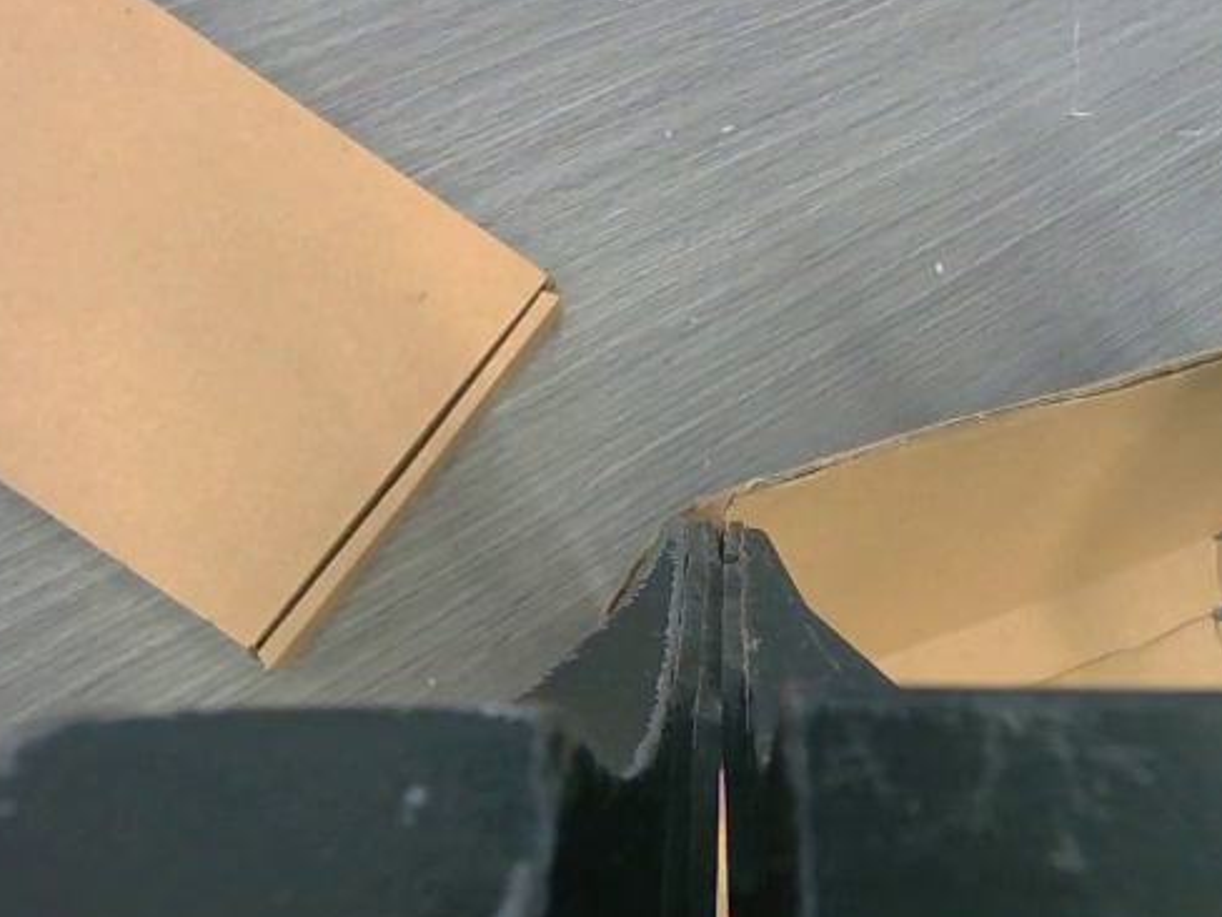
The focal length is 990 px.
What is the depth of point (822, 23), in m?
0.371
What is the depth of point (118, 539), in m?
0.251
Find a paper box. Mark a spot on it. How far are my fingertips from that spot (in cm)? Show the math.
Where the fingertips would meet: pixel (719, 554), depth ≈ 14.9 cm
Paper box: pixel (224, 334), depth ≈ 26.9 cm
Ahead = object depth - fingertip depth = 26.9 - 14.9 = 12.0 cm
Right of the fingertips ≈ -13.9 cm
Down from the fingertips ≈ -4.6 cm
Straight-line distance = √(ahead² + right² + down²) = √(12.0² + (-13.9)² + (-4.6)²) = 18.9 cm
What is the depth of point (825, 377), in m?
0.334
